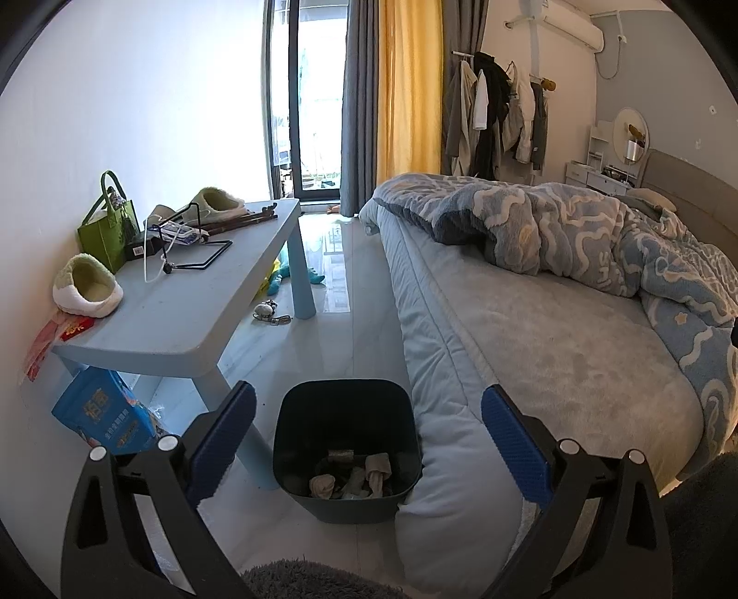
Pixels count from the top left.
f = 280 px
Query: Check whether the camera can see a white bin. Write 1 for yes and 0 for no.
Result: 0
